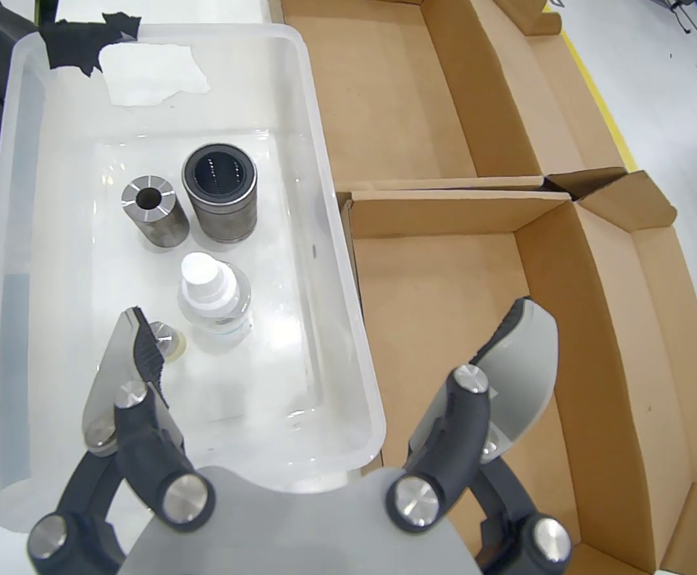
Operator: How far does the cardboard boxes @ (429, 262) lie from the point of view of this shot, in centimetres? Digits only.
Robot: 30.9
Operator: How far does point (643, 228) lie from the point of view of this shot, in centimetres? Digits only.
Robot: 40.6
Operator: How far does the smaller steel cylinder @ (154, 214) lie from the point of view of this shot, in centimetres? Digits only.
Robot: 20.5
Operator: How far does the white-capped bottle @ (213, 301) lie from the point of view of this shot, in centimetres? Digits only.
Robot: 13.7
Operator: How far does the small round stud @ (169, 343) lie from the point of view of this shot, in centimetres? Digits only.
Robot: 19.9
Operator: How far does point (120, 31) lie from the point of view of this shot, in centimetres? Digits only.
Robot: 18.1
